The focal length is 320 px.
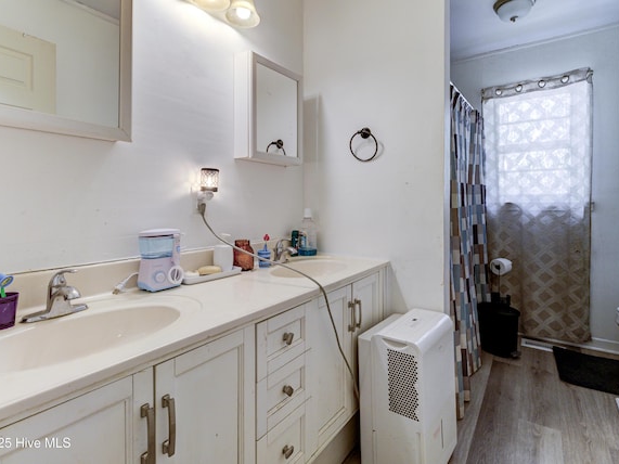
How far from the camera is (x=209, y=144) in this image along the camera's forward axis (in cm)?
148

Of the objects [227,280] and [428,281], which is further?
[428,281]

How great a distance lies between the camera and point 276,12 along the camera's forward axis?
186 cm

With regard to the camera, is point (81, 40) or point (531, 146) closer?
point (81, 40)

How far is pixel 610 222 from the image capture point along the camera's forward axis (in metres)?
2.45

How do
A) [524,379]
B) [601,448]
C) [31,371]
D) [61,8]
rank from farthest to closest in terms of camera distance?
[524,379]
[601,448]
[61,8]
[31,371]

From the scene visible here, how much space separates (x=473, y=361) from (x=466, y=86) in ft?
7.93

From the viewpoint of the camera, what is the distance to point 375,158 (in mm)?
1798

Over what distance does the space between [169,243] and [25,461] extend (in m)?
0.76

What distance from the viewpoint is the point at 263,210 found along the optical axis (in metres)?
1.77

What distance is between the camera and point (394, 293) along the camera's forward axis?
176 centimetres

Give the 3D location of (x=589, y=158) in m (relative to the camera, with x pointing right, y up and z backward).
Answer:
(2.19, 0.57, -2.45)

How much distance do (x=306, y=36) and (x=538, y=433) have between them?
8.57 feet

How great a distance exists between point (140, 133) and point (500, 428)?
7.25 feet

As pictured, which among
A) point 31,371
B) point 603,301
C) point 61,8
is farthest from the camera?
point 603,301

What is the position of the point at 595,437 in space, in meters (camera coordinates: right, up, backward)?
(1.44, -1.04, -1.58)

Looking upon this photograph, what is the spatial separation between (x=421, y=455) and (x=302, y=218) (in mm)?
1320

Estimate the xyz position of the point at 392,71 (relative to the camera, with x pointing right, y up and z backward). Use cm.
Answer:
(46, 88, -174)

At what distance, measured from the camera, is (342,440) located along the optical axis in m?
1.50

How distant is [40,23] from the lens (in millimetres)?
987

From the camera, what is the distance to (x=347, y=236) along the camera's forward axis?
6.23 ft

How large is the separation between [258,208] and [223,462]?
1.15m

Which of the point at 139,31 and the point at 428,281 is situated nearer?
the point at 139,31
